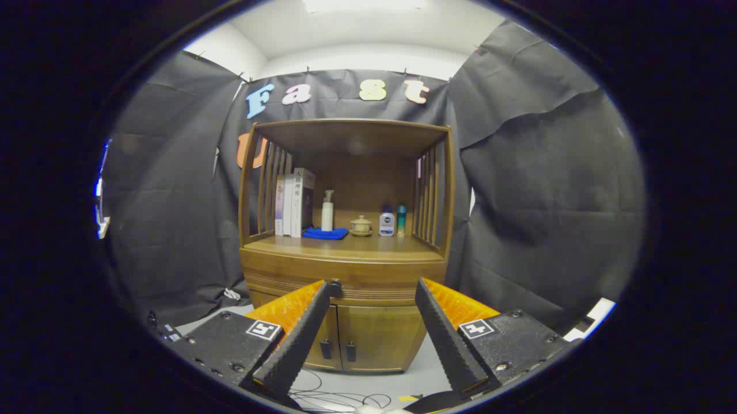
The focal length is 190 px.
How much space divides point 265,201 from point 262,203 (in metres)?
0.02

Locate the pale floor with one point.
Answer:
[426,374]

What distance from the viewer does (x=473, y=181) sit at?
0.99m

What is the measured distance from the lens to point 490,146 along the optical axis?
0.79 metres

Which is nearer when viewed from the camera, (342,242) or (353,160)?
(342,242)

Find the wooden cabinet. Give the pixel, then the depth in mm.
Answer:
(345,270), 419 mm

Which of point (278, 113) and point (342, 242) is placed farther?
point (278, 113)

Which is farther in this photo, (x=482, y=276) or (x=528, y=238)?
(x=482, y=276)

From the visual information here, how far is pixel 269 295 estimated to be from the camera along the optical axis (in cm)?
40.8

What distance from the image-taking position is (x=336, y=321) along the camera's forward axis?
1.400ft

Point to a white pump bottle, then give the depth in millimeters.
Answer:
(327, 211), 718 millimeters

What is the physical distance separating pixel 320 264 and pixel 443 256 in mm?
304

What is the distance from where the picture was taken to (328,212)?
2.358ft

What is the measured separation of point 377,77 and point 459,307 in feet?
5.46

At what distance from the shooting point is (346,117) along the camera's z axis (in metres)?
1.11

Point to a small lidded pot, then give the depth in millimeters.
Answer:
[361, 226], 700 millimeters

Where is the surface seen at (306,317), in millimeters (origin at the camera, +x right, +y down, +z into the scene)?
(-39, 72, 84)

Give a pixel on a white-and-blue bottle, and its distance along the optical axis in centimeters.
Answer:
[387, 223], 73.7 centimeters

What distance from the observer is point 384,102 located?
113.6 centimetres

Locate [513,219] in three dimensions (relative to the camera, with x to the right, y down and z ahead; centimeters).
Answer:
(62.7, 5.4, 65.3)

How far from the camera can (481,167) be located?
35.11 inches

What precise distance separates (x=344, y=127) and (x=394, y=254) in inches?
16.24
